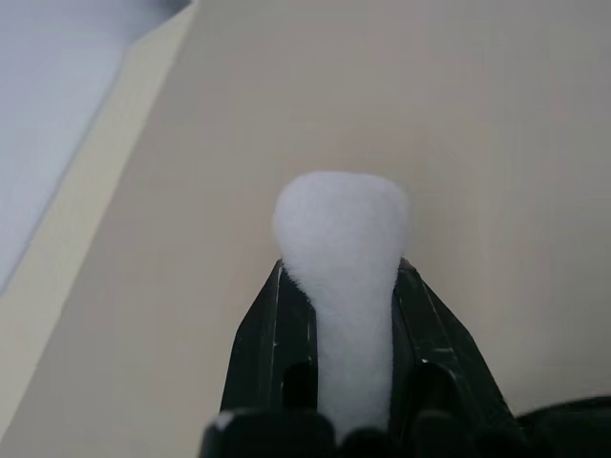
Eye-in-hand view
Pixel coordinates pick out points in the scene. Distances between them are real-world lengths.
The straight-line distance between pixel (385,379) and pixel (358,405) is 0.6 centimetres.
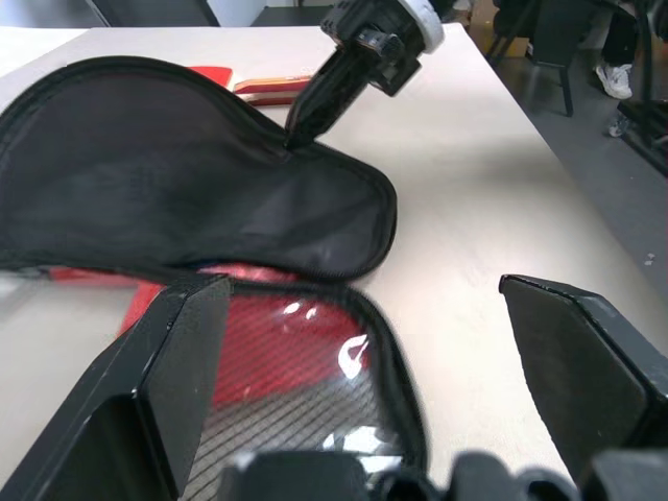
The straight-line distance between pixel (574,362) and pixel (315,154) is 26.3 centimetres.
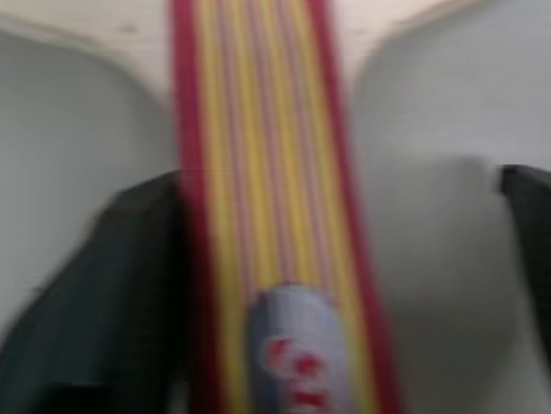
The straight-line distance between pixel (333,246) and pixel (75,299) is 3.4 centimetres.
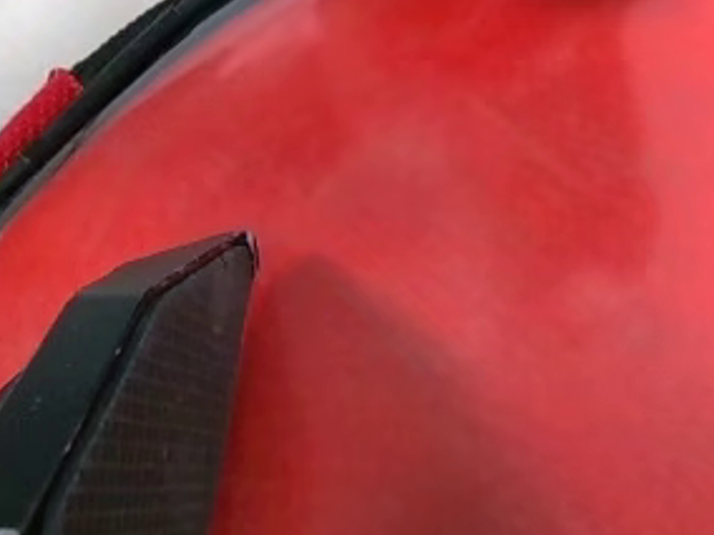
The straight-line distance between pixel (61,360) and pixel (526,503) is 4.6 centimetres.
